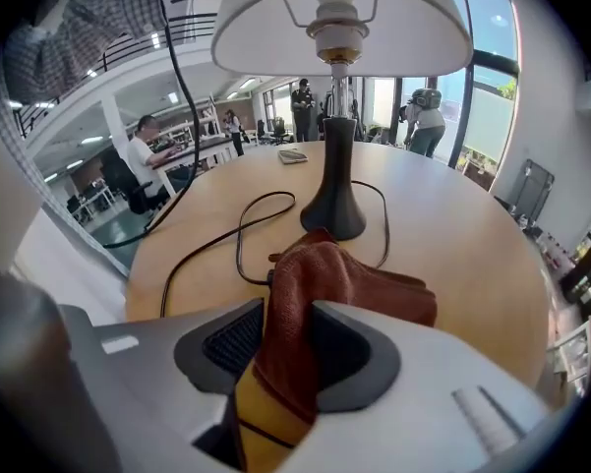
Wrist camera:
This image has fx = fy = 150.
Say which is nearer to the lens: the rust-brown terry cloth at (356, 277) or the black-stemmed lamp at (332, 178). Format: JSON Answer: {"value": "rust-brown terry cloth"}
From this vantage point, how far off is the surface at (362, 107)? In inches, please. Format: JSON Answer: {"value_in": 109}
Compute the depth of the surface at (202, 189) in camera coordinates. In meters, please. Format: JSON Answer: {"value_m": 0.35}
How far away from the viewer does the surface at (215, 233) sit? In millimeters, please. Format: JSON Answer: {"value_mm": 207}
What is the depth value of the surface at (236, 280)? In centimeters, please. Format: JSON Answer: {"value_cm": 15}
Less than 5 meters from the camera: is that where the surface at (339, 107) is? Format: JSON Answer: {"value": true}
